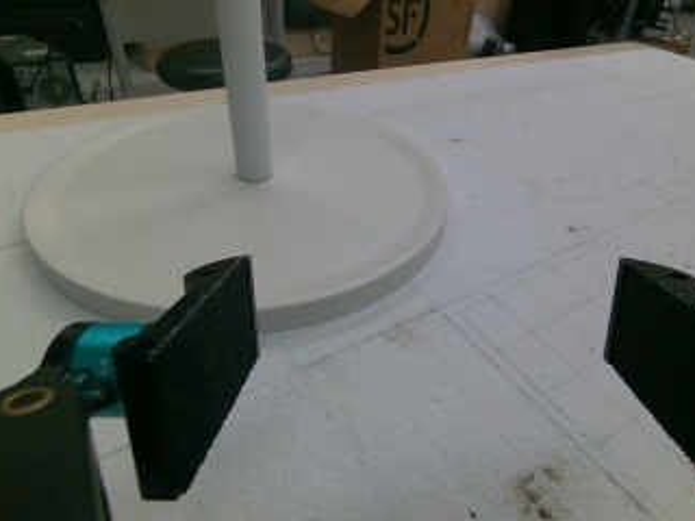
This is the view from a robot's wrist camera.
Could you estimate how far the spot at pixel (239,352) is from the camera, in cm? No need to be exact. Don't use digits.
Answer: ten centimetres
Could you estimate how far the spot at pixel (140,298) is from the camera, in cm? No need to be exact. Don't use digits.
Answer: nineteen centimetres
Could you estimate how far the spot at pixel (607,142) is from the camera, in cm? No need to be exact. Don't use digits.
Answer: thirty-six centimetres
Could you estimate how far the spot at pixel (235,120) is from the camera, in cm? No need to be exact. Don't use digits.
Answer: twenty-four centimetres
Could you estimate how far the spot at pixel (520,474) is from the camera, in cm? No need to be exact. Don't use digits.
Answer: fourteen centimetres
